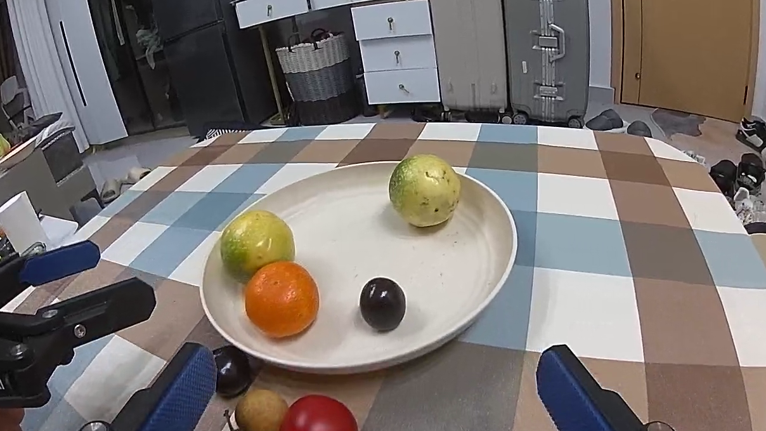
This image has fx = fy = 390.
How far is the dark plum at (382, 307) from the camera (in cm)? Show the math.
True size ≈ 2.9 cm
Edge pixels: (382, 277), (382, 332)
Size in the image = 332 - 277 = 55 px
Depth = focal length * true size / size in the image = 390 * 2.9 / 55 = 20.6 cm
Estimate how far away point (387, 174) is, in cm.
31.3
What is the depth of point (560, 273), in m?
0.221
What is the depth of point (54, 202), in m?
1.019
